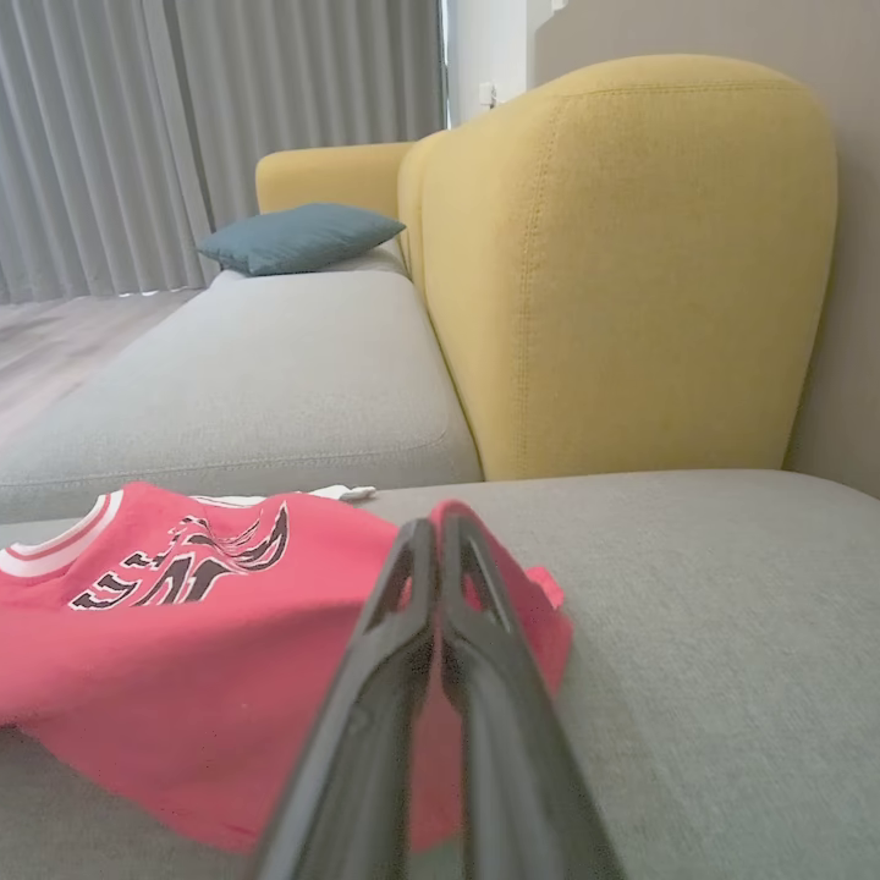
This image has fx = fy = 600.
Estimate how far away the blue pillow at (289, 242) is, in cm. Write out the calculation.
Actual span ≈ 52.0 cm
Endpoints: (214, 259), (392, 219)
Span in the image = √((392 − 214)² + (259 − 219)²) = 182 px
Depth = focal length × actual span ÷ span in the image = 600 × 52.0 ÷ 182 = 171.4 cm
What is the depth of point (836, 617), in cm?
32.2
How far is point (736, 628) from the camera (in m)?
0.315
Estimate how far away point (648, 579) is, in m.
0.353
